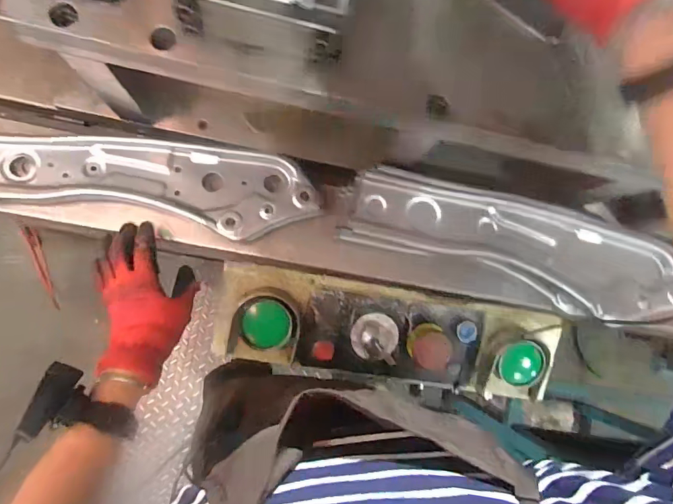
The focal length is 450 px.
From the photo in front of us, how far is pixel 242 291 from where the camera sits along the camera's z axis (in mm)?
610

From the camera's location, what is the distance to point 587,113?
1.399 ft

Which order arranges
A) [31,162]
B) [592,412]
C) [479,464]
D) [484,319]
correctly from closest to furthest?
[479,464] < [31,162] < [484,319] < [592,412]

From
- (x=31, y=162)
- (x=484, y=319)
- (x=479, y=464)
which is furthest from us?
(x=484, y=319)

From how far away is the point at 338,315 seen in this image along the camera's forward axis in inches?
24.93

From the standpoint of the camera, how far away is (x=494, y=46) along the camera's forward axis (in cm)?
40.6

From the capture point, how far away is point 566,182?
1.838ft

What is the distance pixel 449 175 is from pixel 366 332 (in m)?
0.247

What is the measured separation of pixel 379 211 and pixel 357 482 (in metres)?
0.325

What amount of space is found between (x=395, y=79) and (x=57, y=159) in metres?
0.413

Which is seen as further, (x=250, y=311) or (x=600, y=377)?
(x=600, y=377)

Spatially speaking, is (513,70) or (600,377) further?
(600,377)

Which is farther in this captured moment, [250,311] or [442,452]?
[250,311]

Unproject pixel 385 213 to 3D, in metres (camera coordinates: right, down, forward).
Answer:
(0.059, -0.045, 0.533)

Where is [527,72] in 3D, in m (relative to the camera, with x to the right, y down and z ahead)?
(0.178, -0.168, 0.421)

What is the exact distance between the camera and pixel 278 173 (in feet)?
1.927

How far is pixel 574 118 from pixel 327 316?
0.382 metres

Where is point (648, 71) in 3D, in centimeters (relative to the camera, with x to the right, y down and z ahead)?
(21.6, -12.5, 31.1)

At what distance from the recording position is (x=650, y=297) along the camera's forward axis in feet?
1.811

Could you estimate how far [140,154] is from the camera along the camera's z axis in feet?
1.867

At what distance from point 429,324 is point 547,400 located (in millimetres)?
1360

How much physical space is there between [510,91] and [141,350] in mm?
449

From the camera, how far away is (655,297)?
55.0 centimetres
